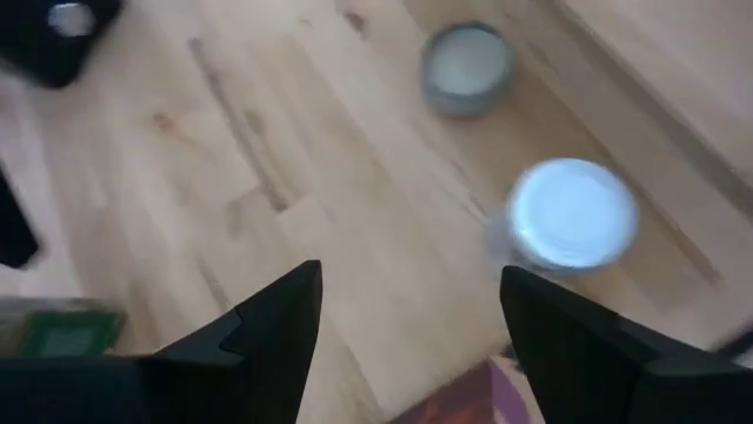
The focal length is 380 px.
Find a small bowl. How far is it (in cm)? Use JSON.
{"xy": [461, 87], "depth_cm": 25.1}
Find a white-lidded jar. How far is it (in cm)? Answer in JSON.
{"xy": [562, 230], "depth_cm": 14.7}
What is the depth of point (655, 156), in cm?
24.9
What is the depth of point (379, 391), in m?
0.245
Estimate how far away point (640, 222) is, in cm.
24.1
